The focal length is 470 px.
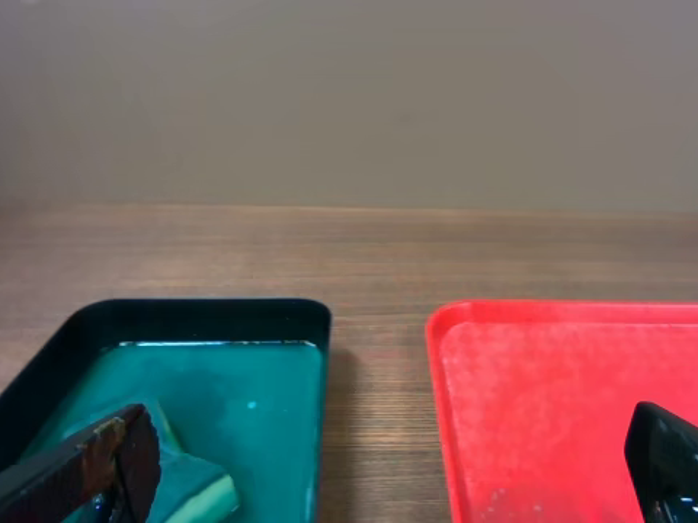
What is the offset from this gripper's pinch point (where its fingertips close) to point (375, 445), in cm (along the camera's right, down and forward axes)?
(0.9, 8.1, 19.8)

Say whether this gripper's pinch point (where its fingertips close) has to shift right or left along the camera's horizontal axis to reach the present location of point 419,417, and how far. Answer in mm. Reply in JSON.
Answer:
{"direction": "right", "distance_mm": 39}

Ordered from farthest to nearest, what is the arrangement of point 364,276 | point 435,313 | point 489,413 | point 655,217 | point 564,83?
1. point 655,217
2. point 564,83
3. point 364,276
4. point 435,313
5. point 489,413

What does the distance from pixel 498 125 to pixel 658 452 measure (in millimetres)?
528

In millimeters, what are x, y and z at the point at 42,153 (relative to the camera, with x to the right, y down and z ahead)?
(-366, -130, 599)

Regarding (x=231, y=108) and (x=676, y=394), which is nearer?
(x=676, y=394)

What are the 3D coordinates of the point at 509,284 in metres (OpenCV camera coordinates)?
(0.158, 0.022, 0.451)

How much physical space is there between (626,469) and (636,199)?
17.45 inches

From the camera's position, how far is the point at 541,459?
0.275 meters

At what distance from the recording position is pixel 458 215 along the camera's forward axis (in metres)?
0.587

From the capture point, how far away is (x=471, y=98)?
538mm

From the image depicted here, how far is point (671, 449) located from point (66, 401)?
0.354 metres

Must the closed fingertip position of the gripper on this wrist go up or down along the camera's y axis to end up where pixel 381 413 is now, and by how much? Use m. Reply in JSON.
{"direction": "down", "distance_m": 0.068}

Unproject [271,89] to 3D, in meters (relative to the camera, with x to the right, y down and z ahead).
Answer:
(-0.087, -0.196, 0.546)

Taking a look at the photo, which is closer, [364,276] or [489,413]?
[489,413]

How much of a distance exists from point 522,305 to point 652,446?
0.323m

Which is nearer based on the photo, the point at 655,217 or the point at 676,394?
the point at 676,394

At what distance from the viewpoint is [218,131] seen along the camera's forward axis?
574 millimetres

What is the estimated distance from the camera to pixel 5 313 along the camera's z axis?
42.3 cm

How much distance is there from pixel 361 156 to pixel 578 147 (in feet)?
0.883

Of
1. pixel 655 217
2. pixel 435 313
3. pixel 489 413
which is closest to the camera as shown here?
pixel 489 413

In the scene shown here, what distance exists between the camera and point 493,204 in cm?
60.5

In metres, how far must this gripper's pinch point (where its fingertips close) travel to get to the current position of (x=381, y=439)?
0.217

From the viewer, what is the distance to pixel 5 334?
0.397 metres

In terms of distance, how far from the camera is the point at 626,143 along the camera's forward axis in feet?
1.820

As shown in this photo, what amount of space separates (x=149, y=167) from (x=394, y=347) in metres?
0.406

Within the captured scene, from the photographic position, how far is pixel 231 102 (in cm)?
55.6
